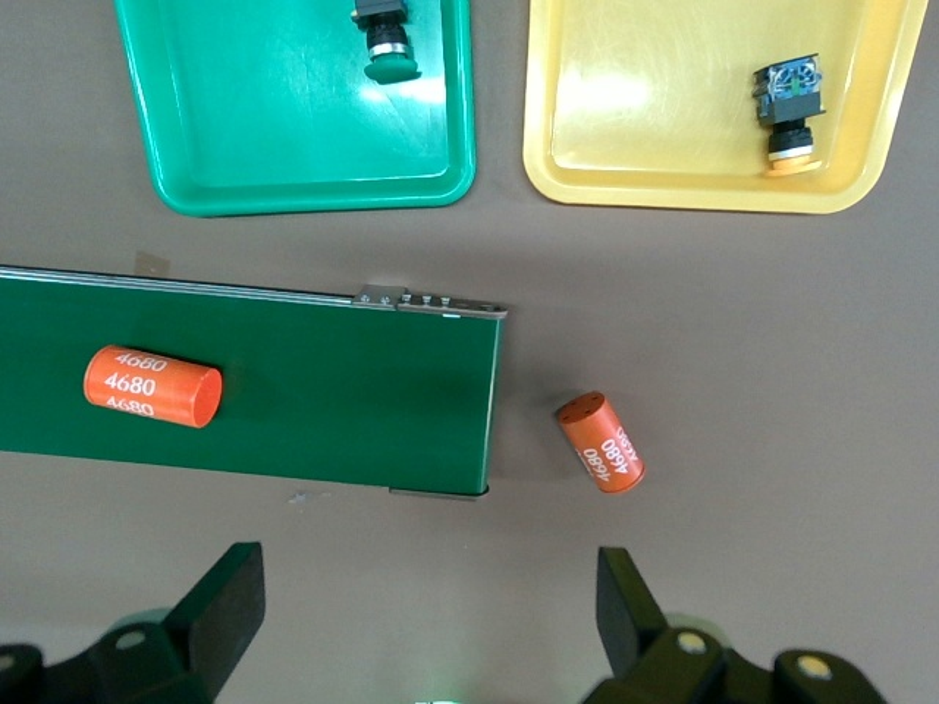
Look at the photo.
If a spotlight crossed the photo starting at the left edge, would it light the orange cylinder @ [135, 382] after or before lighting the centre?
Before
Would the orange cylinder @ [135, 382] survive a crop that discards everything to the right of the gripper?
Yes
